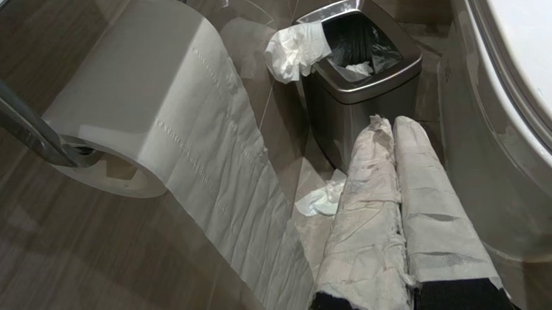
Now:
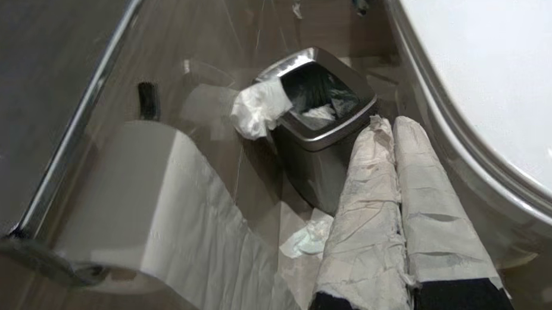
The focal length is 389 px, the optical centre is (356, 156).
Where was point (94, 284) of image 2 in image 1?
[83, 168]
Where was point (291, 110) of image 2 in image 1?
[328, 58]
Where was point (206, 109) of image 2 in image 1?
[240, 44]
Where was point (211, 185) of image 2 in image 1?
[235, 95]
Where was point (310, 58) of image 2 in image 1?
[356, 8]
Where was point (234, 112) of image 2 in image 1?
[268, 49]
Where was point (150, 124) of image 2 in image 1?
[175, 3]
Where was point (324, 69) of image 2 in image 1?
[369, 21]
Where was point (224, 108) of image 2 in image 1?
[259, 44]
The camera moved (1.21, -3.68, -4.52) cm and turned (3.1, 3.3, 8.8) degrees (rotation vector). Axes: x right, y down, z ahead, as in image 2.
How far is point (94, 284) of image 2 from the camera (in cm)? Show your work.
In image 1: (83, 168)
Lens distortion: small
Corrected for the turn = (83, 168) rotated by (-3.1, -3.3, -8.8) degrees = (53, 236)
Parallax in y = 236 - 284 = -48 px
Pixels from centre = 236 - 156 = 80 px
Depth = (focal length * move down - pixels from centre * move ahead) / parallax = (389 * (-3.68) - 80 * (-4.52)) / (-48) = (-1431.52 - (-361.6)) / (-48) = -1069.92 / (-48) = 22.3 cm
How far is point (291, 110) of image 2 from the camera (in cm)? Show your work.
In image 1: (328, 58)
Lens distortion: small
Corrected for the turn = (328, 58) rotated by (-3.1, -3.3, -8.8) degrees = (293, 87)
Parallax in y = 87 - 110 = -23 px
Pixels from centre = 87 - 156 = -69 px
Depth = (focal length * move down - pixels from centre * move ahead) / parallax = (389 * (-3.68) - (-69) * (-4.52)) / (-23) = (-1431.52 - 311.88) / (-23) = -1743.4 / (-23) = 75.8 cm
